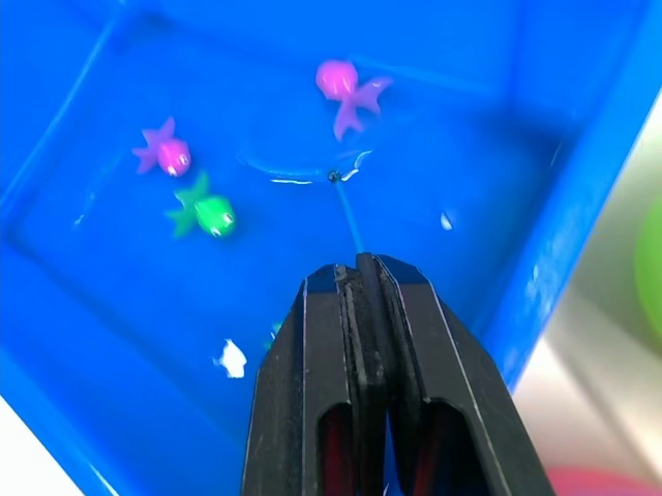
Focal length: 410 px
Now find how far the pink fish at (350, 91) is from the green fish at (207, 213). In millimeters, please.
The distance is about 80 mm.
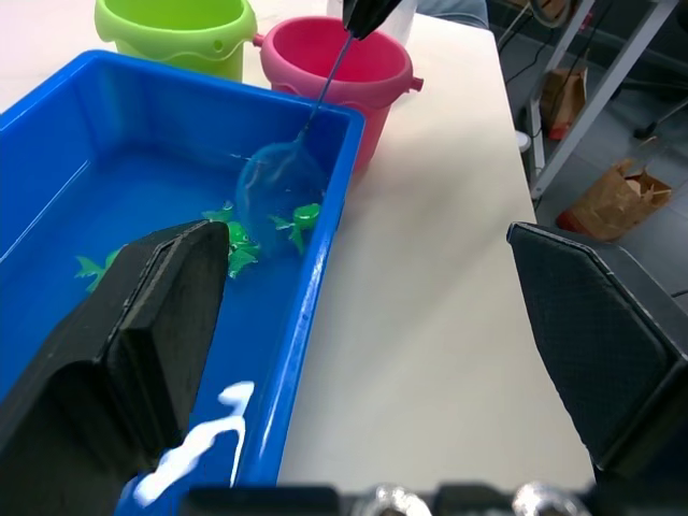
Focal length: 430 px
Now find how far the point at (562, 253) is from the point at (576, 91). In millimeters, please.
The distance is about 1927 mm.
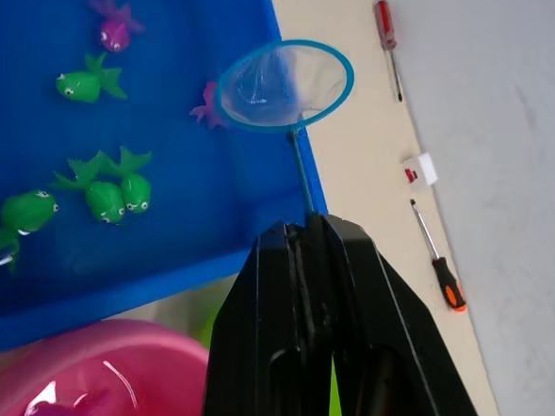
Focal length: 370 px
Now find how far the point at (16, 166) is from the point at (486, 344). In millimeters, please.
The distance is about 652 mm.
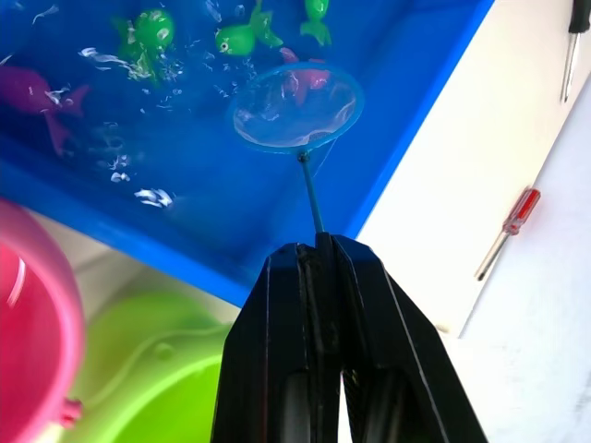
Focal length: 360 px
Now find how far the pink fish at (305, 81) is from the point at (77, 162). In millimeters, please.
The distance is about 118 mm.
